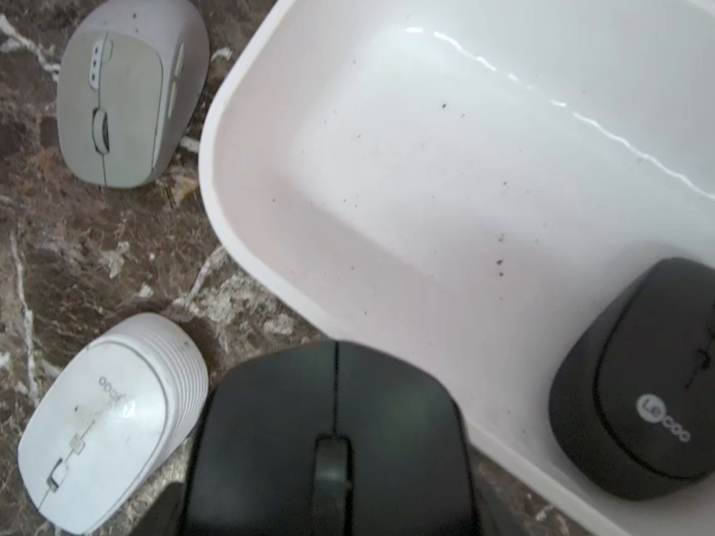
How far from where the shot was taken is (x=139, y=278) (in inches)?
8.26

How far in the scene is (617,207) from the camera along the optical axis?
0.216 m

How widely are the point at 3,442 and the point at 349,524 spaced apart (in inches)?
8.70

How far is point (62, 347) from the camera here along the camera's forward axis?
0.203 m

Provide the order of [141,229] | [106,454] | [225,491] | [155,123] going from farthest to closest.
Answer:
[141,229]
[155,123]
[106,454]
[225,491]

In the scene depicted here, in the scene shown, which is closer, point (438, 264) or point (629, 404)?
point (629, 404)

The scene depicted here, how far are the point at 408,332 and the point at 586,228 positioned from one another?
0.318 feet

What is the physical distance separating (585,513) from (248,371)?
0.109 meters

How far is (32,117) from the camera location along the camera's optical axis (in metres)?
0.222

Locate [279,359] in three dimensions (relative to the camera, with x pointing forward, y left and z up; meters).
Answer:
(0.090, 0.017, -0.019)

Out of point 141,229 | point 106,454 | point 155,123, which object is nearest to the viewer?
point 106,454

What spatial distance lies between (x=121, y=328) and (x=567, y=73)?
0.236 meters

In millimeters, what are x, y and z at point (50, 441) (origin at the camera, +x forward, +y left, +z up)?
(173, 137, -72)

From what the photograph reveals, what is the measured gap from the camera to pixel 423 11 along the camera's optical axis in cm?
21.9

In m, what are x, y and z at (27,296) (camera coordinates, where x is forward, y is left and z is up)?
(0.207, 0.177, -0.014)

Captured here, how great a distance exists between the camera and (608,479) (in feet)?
0.584

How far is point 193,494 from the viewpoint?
0.246 feet

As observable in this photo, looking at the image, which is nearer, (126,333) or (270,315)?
(126,333)

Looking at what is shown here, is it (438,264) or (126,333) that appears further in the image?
(438,264)

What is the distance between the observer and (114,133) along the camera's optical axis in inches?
7.53

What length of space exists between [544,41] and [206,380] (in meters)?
0.215

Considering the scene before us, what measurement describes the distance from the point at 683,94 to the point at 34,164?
31.7 centimetres

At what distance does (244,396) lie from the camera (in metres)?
0.085
